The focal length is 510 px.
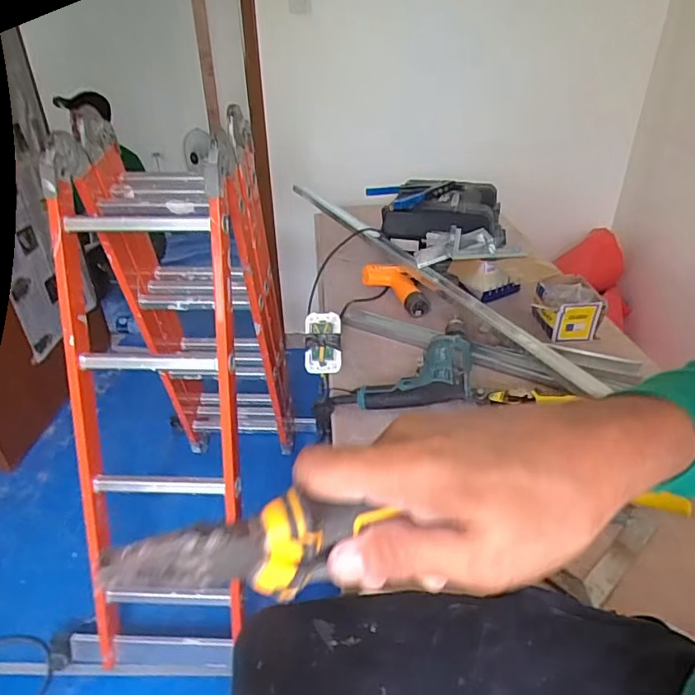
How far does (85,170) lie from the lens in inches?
39.36

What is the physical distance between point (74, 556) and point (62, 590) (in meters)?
0.11

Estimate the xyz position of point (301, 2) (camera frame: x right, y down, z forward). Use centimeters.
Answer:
(-13.7, -103.3, 153.7)

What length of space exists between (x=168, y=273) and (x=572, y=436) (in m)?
1.24

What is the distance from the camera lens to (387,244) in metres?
1.30

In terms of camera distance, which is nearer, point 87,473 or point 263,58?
point 87,473

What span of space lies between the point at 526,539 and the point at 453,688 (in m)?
0.25

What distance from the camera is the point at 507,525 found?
0.21m

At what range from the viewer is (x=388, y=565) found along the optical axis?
0.723 feet

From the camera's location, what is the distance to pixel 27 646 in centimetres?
118.1

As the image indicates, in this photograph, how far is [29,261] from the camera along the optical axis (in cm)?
173.3

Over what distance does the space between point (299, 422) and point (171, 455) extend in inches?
19.99

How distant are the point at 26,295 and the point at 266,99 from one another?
104.7cm

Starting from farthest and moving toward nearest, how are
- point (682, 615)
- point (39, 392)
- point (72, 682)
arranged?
point (39, 392) → point (72, 682) → point (682, 615)

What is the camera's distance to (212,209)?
94.1 centimetres

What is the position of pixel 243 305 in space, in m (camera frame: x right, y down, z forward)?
(-0.251, -0.100, 1.236)

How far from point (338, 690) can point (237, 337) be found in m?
1.08

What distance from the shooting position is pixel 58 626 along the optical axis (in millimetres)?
1193

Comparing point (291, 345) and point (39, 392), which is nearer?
point (39, 392)

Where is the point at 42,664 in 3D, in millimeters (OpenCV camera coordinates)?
(-682, 708, 1149)

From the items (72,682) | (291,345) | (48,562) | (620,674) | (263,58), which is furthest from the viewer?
(291,345)

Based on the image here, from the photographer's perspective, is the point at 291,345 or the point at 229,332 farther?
the point at 291,345

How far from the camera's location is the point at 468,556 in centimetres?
20.7
